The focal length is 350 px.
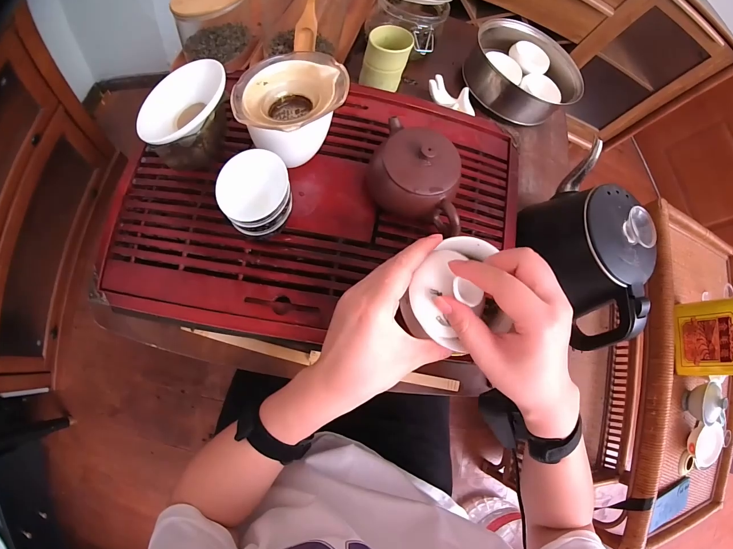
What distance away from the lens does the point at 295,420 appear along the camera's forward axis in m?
0.256

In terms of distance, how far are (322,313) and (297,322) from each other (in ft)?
0.077

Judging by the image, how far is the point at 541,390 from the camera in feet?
0.710

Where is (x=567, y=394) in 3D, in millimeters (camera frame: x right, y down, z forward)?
(153, 93, 228)

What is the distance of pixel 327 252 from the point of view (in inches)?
12.47

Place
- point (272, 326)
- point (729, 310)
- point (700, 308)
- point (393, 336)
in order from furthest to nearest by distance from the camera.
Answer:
1. point (700, 308)
2. point (729, 310)
3. point (272, 326)
4. point (393, 336)

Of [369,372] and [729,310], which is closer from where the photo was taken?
[369,372]

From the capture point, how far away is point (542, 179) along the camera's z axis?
0.426m

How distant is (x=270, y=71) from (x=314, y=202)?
0.131 metres

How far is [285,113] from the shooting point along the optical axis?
0.879 ft

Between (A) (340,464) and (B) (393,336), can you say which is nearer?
(B) (393,336)

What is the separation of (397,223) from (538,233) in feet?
0.488

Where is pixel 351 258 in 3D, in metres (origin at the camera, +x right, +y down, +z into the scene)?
(-0.014, -0.014, 0.319)

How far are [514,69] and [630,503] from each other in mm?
734

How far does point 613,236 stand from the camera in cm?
25.5

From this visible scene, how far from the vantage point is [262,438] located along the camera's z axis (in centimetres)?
25.6

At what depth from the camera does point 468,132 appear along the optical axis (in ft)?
1.167

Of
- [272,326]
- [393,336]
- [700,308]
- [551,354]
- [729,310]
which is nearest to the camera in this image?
[551,354]

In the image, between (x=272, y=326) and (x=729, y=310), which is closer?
(x=272, y=326)

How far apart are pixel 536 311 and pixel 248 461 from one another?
250mm

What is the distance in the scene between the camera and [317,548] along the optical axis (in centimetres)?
20.4

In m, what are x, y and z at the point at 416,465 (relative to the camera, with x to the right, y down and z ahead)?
(0.058, 0.254, 0.418)

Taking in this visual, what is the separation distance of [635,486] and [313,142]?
2.310 feet
